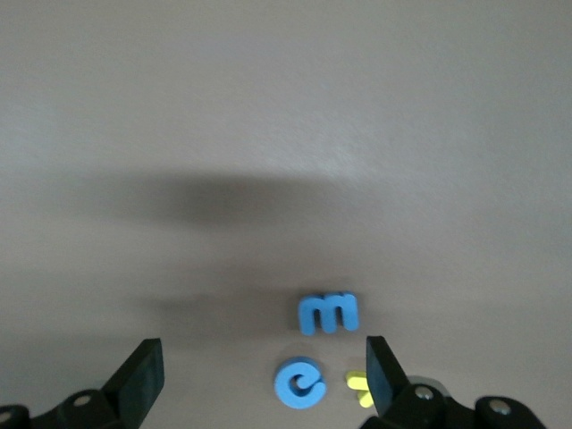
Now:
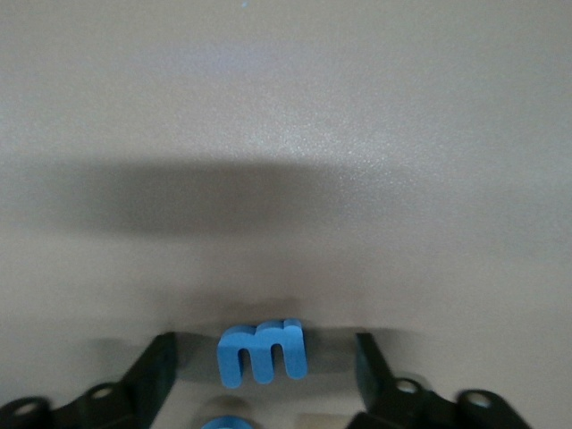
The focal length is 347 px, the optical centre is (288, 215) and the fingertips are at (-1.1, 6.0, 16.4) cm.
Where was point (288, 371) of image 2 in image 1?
[345, 325]
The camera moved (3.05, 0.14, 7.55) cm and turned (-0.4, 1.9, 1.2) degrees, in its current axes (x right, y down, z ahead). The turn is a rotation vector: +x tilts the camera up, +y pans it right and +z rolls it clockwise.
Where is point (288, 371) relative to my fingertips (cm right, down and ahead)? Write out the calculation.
Match in image 1: (345, 325)
Lens distortion: small
Corrected for the turn = (345, 325) rotated by (0.4, -1.9, -1.2) degrees = (335, 321)
Disparity in y = 321 - 371 = -50 px
Pixels from centre = 321 - 215 = 106 px
Depth = (focal length * move down - pixels from centre * move ahead) / disparity = (347 * 0.14 - 106 * 7.55) / (-50) = (48.58 - 800.3) / (-50) = -751.72 / (-50) = 15.0 cm
Right of the camera = (x - centre x) * depth / focal length = (288 - 288) * 15.0 / 347 = 0.0 cm
Down from the camera = (y - centre y) * depth / focal length = (371 - 215) * 15.0 / 347 = 6.7 cm
Offset = (right, down, depth) - fingertips = (0.0, 6.7, 15.0) - (-1.1, 6.0, 16.4) = (1.1, 0.7, -1.4) cm
Between the fingers? yes
